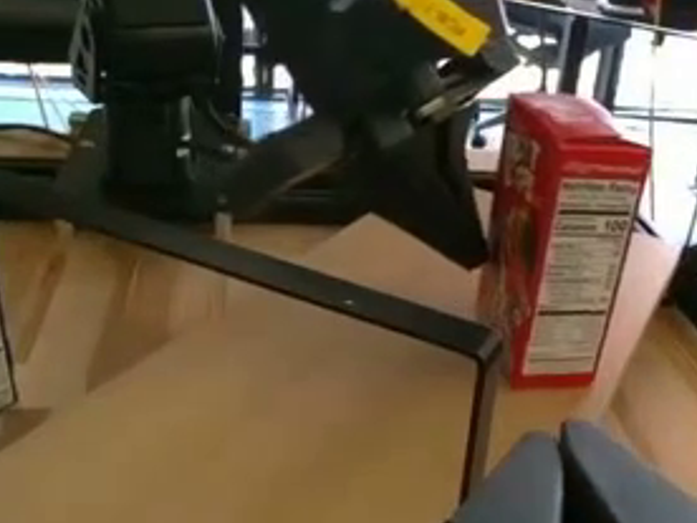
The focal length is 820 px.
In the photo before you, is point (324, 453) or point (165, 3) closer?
point (324, 453)

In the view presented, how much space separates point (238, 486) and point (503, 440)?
0.11 metres

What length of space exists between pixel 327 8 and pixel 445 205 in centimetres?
10.4

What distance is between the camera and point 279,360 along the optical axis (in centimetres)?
39.4

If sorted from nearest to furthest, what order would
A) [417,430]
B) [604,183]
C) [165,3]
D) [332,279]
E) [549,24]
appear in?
1. [332,279]
2. [604,183]
3. [417,430]
4. [165,3]
5. [549,24]

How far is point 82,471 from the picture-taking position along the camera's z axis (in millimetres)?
323

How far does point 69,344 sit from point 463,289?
220 millimetres

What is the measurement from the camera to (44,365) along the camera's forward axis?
46.3 cm

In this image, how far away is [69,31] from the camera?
36.01 inches

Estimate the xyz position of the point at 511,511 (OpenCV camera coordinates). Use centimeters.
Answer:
(1.5, 2.3, 7.4)

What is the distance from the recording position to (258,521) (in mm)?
300

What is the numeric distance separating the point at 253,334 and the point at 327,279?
9.46 inches

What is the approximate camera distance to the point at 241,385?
375mm

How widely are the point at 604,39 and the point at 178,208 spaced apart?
7.572 feet

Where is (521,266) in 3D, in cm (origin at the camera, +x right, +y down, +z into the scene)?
(7.8, 0.2, 36.2)

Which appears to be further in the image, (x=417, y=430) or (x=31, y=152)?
(x=31, y=152)

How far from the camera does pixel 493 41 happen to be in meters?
0.39

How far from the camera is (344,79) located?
0.38 meters

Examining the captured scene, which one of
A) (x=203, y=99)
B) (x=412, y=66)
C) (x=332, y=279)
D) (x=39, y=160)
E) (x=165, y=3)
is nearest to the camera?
(x=332, y=279)

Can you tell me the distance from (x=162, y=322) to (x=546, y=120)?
27.1cm

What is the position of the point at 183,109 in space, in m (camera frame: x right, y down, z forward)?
(-0.112, -0.105, 0.609)

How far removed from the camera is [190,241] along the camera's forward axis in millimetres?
192
